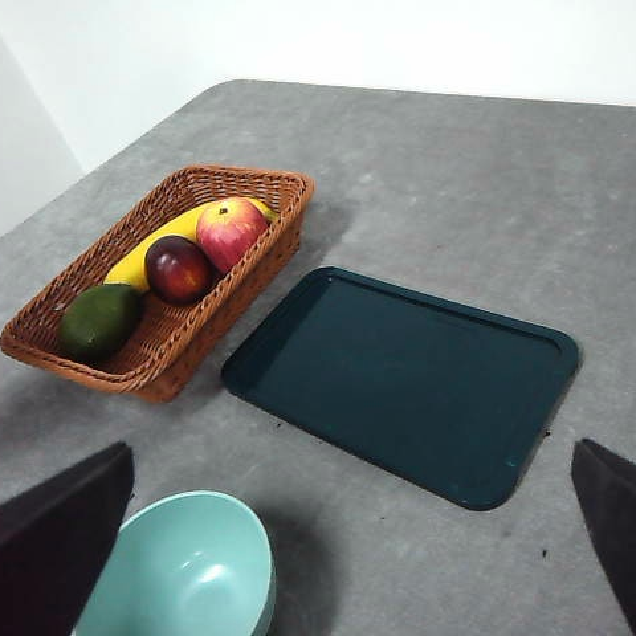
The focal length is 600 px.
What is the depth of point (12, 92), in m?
1.174
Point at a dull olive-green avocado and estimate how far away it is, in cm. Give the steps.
Location: (98, 319)
Endpoints: (71, 303), (126, 340)
Span in the image = √((126 − 71)² + (340 − 303)²) = 66 px
Real span ≈ 6.0 cm
Distance = focal length × real span / span in the image = 600 × 6.0 / 66 = 54.5 cm
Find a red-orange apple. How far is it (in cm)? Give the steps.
Location: (232, 235)
Endpoints: (206, 253), (251, 204)
Span in the image = √((251 − 206)² + (253 − 204)²) = 67 px
Real span ≈ 6.6 cm
Distance = focal length × real span / span in the image = 600 × 6.6 / 67 = 59.1 cm
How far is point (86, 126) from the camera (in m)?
1.274
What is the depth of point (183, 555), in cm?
39.7
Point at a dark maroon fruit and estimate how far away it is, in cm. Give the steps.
Location: (179, 269)
Endpoints: (151, 287), (202, 254)
Span in the image = √((202 − 151)² + (287 − 254)²) = 61 px
Real span ≈ 5.8 cm
Distance = focal length × real span / span in the image = 600 × 5.8 / 61 = 57.0 cm
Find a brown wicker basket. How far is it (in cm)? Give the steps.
Location: (265, 186)
Endpoints: (70, 379), (291, 172)
Span in the image = √((291 − 70)² + (379 − 172)²) = 303 px
Real span ≈ 30.0 cm
Distance = focal length × real span / span in the image = 600 × 30.0 / 303 = 59.4 cm
